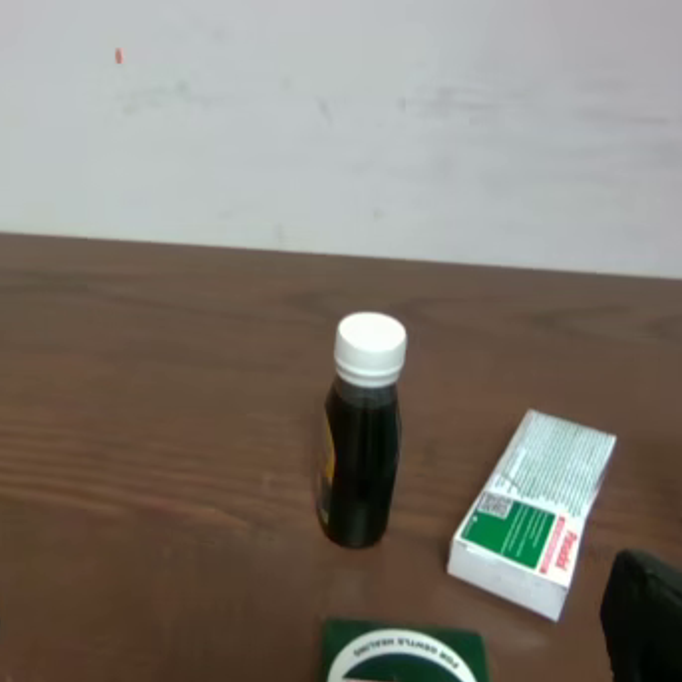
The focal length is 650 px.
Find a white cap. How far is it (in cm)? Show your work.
Position in the image: (368, 335)
Edges: (370, 313), (370, 386)
Apparent size = 386 - 313 = 73 px
Actual size ~ 3.2 cm
Distance = focal length * actual size / apparent size = 650 * 3.2 / 73 = 28.5 cm
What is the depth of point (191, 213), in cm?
60.8
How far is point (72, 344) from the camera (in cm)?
46.7
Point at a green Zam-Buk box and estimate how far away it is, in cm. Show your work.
Position in the image: (400, 669)
Edges: (323, 668), (486, 668)
Apparent size = 486 - 323 = 163 px
Actual size ~ 6.1 cm
Distance = focal length * actual size / apparent size = 650 * 6.1 / 163 = 24.3 cm
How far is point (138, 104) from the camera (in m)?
0.558
